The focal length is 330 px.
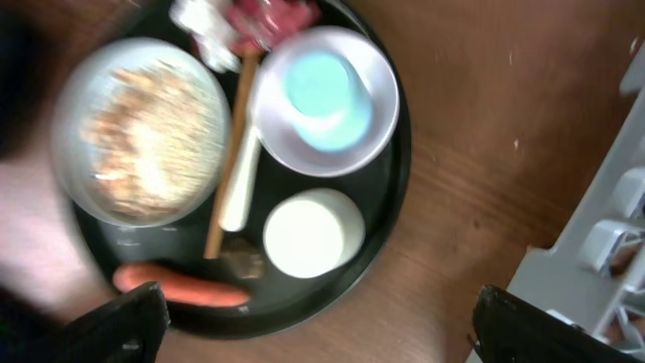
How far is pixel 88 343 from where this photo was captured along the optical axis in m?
0.064

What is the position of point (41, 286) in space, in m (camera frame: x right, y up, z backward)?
(-0.313, -0.120, -0.365)

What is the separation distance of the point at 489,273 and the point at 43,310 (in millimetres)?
470

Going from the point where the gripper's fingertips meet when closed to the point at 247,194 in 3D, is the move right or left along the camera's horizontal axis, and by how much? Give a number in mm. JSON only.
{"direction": "left", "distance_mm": 71}

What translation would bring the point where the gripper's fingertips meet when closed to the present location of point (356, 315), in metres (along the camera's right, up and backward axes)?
(0.035, -0.091, -0.211)

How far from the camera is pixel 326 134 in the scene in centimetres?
26.0

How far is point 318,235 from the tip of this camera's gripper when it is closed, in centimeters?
13.5

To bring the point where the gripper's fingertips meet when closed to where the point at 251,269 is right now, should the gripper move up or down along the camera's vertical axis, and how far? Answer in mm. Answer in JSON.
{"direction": "down", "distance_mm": 50}

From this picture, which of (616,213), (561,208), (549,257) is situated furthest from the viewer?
(561,208)

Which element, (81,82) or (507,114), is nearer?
(507,114)

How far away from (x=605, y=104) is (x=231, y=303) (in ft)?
1.253

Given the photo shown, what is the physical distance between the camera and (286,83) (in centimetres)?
23.7

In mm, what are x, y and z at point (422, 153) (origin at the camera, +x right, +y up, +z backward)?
(96, 25, -305)

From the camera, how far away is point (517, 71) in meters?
0.296

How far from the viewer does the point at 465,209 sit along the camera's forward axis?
0.969ft

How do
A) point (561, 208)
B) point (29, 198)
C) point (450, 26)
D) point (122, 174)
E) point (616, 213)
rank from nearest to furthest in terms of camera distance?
point (616, 213), point (561, 208), point (450, 26), point (122, 174), point (29, 198)

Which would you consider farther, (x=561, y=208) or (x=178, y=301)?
(x=178, y=301)

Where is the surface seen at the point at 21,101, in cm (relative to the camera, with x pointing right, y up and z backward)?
(-35.4, 9.4, -38.5)

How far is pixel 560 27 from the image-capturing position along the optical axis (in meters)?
0.292

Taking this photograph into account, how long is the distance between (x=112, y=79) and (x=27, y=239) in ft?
0.694

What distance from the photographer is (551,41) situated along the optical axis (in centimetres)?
29.3

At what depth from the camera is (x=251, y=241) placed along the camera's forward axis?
324mm

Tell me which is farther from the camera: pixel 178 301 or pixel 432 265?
pixel 178 301

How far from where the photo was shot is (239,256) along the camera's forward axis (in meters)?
0.311

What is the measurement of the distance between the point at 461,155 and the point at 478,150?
0.61 inches

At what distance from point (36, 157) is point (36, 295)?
0.158 metres

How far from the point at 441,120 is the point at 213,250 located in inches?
10.00
